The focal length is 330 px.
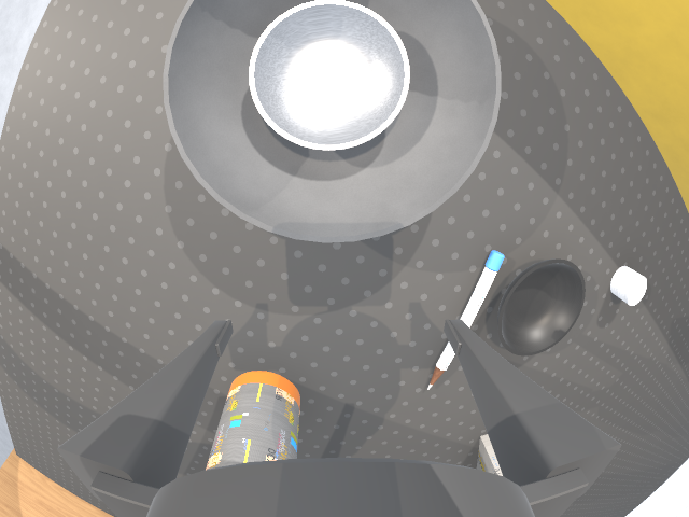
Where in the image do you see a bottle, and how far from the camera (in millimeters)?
(257, 421), 203 millimeters

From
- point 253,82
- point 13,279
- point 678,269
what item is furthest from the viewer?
point 678,269

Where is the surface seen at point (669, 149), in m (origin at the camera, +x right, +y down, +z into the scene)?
(0.711, -0.239, 0.455)

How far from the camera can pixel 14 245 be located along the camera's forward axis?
0.200 metres

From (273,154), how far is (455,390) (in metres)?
0.245

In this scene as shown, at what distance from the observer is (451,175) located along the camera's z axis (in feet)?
0.541

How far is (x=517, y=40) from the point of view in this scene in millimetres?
172

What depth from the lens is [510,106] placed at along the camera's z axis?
7.45 inches

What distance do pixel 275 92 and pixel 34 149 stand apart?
20.8 centimetres

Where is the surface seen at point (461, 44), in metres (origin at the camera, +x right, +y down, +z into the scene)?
(0.064, -0.117, 0.149)

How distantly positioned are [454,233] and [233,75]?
0.570 feet

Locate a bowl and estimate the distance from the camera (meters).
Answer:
(334, 180), 0.191 meters

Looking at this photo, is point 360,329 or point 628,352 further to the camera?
point 628,352

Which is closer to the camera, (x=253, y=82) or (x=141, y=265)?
(x=253, y=82)

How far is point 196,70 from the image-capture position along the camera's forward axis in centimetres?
14.7

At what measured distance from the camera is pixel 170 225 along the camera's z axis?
8.13 inches

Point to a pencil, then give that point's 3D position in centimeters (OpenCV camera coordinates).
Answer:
[470,309], at (9.3, 3.8, 23.2)

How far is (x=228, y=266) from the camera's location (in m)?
0.220

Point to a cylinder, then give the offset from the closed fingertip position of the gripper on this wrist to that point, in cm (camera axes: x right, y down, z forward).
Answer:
(629, 285), offset (25.7, -0.5, 8.0)

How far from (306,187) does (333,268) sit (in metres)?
0.062

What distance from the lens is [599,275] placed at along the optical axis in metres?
0.242
